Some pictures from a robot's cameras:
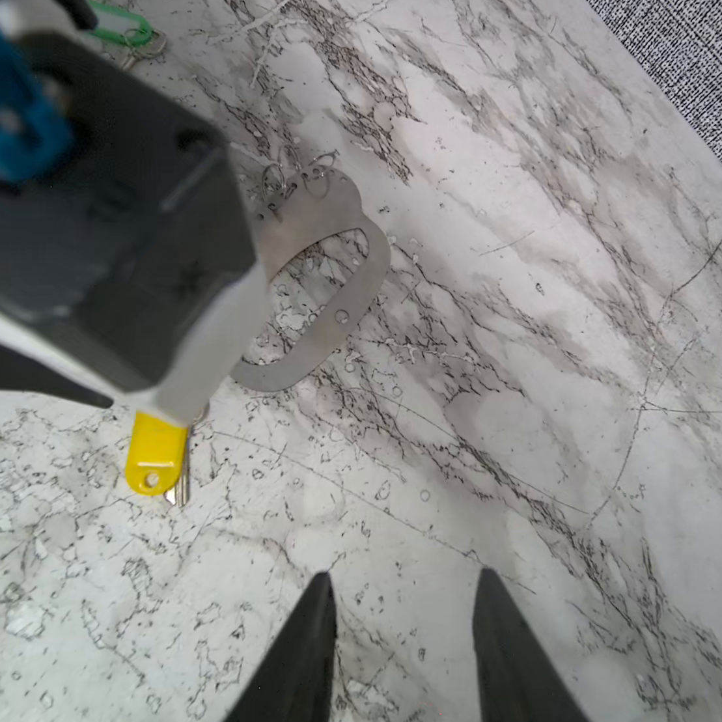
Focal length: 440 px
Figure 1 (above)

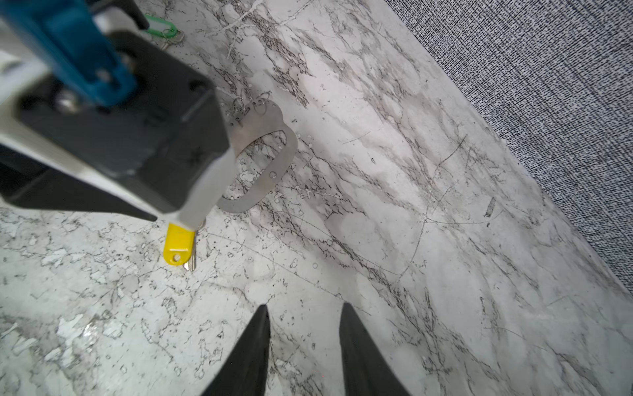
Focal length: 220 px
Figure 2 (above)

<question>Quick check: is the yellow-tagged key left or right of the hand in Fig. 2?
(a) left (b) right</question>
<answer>a</answer>
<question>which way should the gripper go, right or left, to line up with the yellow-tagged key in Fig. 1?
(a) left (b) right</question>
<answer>a</answer>
